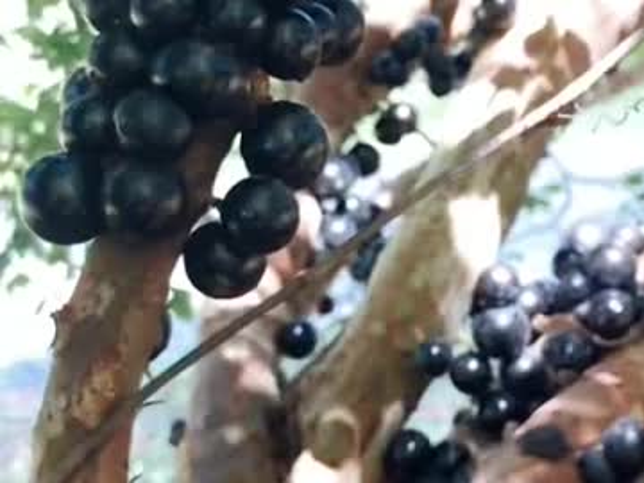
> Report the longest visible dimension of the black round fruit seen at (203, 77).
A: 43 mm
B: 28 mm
B: 28 mm
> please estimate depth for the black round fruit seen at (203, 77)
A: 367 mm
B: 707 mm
B: 707 mm
